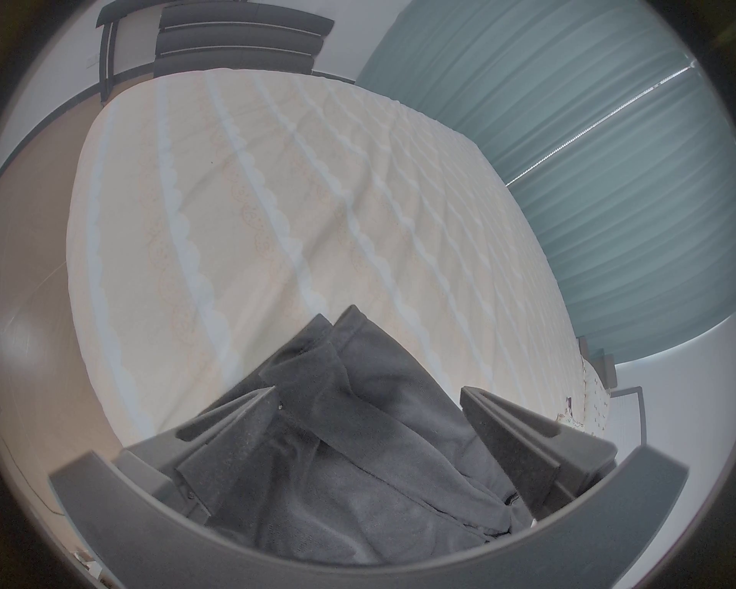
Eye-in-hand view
Of the point at <381, 168> and the point at <460, 197>, the lower depth value goes to the point at <381, 168>.
The range from the camera to the point at <429, 360> is 7.6 inches.
The distance between the lens and the point at <283, 295> is 5.5 inches.
